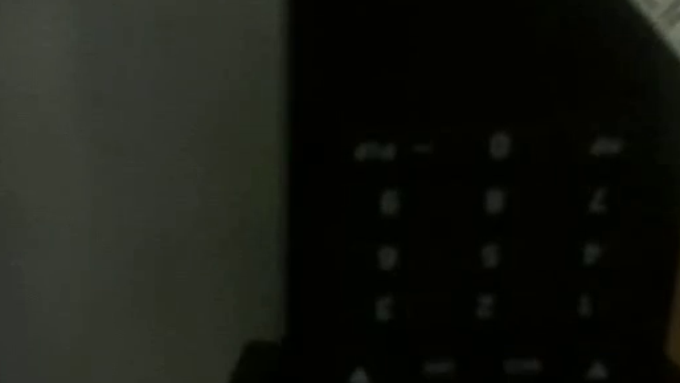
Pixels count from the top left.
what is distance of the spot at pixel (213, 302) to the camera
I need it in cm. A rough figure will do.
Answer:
17
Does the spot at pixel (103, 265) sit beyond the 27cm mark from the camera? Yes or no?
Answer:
No.
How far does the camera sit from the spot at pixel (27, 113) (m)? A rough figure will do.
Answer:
0.16
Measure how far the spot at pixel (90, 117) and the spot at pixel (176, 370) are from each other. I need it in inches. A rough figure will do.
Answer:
2
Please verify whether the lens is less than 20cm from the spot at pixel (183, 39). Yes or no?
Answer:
Yes.
